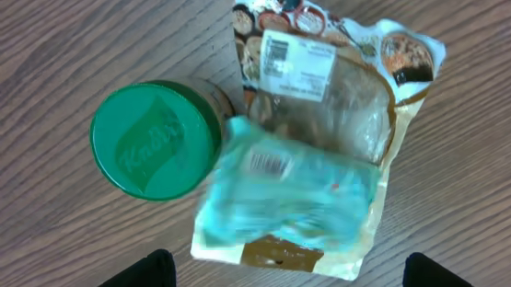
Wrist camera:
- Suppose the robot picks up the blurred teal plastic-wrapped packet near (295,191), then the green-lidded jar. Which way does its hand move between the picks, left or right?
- left
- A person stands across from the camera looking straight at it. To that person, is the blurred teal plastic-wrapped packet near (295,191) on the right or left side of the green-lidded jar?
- left
